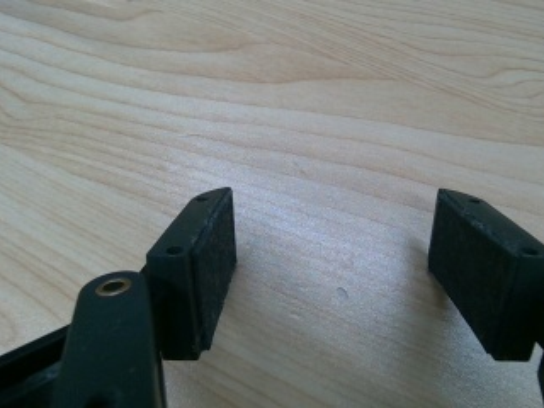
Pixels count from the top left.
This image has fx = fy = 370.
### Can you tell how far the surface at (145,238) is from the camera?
116 mm

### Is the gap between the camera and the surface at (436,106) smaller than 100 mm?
no

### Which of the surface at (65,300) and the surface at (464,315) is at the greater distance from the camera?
the surface at (65,300)

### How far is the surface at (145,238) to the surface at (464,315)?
90 mm

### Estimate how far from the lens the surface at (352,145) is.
128 mm

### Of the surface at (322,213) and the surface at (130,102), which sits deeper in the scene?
the surface at (130,102)

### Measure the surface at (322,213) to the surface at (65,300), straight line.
78 mm

